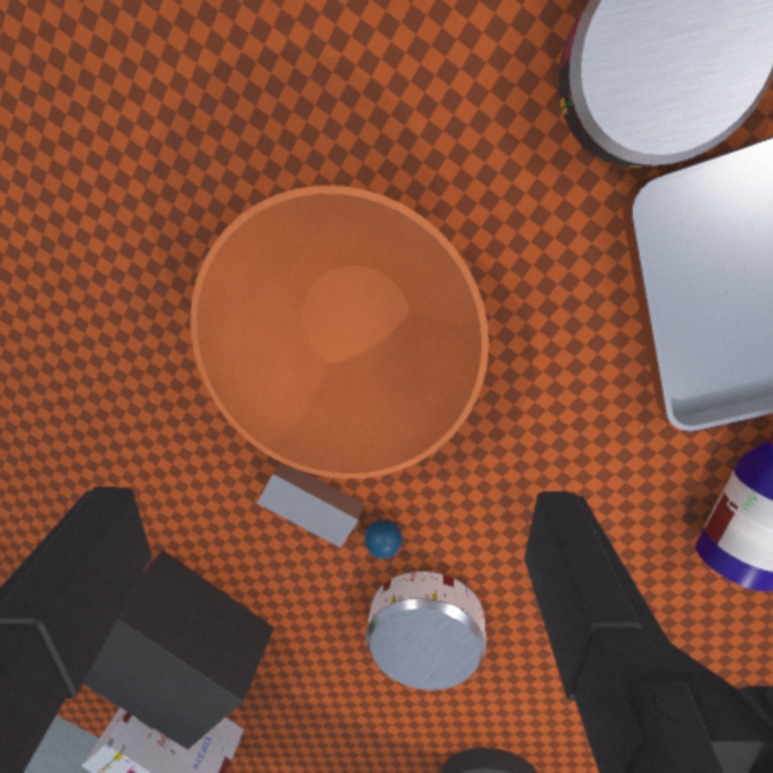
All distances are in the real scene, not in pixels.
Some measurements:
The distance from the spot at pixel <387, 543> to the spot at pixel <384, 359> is 123 millimetres.
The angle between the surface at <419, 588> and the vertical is 0°.
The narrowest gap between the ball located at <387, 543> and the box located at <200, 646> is 128 millimetres.
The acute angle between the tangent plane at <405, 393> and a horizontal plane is 50°.
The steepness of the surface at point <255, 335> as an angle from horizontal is 52°.
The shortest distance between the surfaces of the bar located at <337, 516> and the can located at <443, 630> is 50 millimetres.
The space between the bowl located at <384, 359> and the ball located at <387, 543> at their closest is 74 millimetres.
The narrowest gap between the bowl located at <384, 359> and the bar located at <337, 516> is 52 millimetres.
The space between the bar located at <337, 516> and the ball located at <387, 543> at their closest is 10 millimetres.
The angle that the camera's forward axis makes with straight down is 23°.
